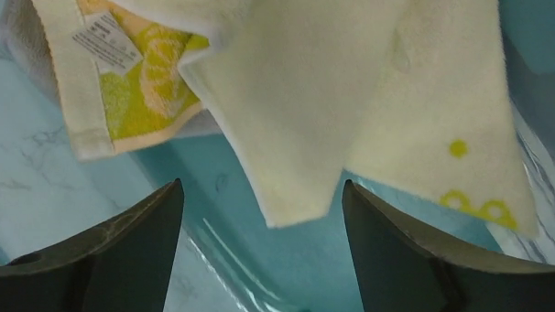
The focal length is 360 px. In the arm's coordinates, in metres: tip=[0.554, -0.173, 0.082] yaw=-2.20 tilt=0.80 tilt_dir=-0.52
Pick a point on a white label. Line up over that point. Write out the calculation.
White label: pixel (103, 40)
Going straight down, the gripper lands at: (271, 173)
Gap right in the image ≈ -0.080 m
Gap up in the image ≈ 0.069 m
Image right, in the arm's axes = (cos(yaw), sin(yaw)) = (cos(-2.20), sin(-2.20)) = (-0.589, -0.808)
Image up, in the arm's axes = (-sin(yaw), cos(yaw)) = (0.808, -0.589)
Move = gap right · image right + gap up · image up = -0.080 · (-0.589, -0.808) + 0.069 · (0.808, -0.589) = (0.103, 0.024) m
Goal = tip + move = (0.554, -0.173) + (0.103, 0.024) = (0.657, -0.149) m
Length of the move = √(0.103² + 0.024²) = 0.106 m
Already lined up (within 0.02 m)? 0.106 ≥ 0.02, so no
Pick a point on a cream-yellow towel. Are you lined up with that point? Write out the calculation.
Cream-yellow towel: pixel (341, 59)
Going straight down, the gripper lands at: (271, 173)
Gap right in the image ≈ 0.037 m
Gap up in the image ≈ 0.059 m
Image right, in the arm's axes = (cos(yaw), sin(yaw)) = (cos(-2.20), sin(-2.20)) = (-0.589, -0.808)
Image up, in the arm's axes = (-sin(yaw), cos(yaw)) = (0.808, -0.589)
Move = gap right · image right + gap up · image up = 0.037 · (-0.589, -0.808) + 0.059 · (0.808, -0.589) = (0.026, -0.065) m
Goal = tip + move = (0.554, -0.173) + (0.026, -0.065) = (0.580, -0.238) m
Length of the move = √(0.026² + (-0.065)²) = 0.070 m
Lined up (within 0.02 m)? 0.070 ≥ 0.02, so no
